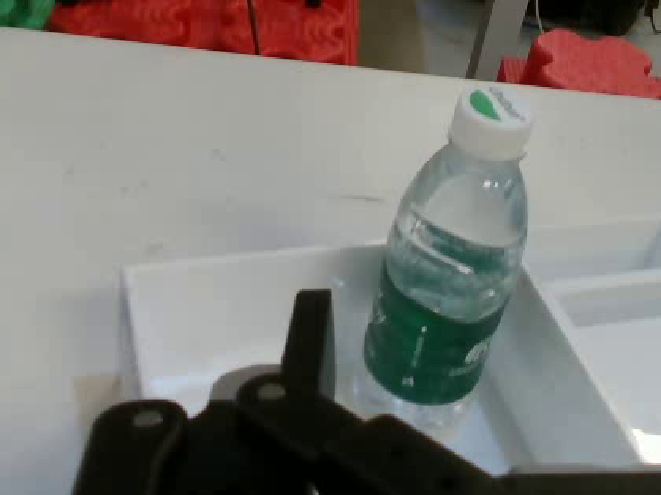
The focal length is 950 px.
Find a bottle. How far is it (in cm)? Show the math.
Pixel: (457, 234)
Edge pixels: (390, 238), (516, 275)
Size in pixels = √((516 − 390)² + (275 − 238)²) = 131 px
Actual size ≈ 5.7 cm
Distance = focal length × actual size / size in pixels = 950 × 5.7 / 131 = 41.3 cm
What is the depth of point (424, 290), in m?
0.415
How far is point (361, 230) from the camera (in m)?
0.604
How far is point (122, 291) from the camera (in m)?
0.440
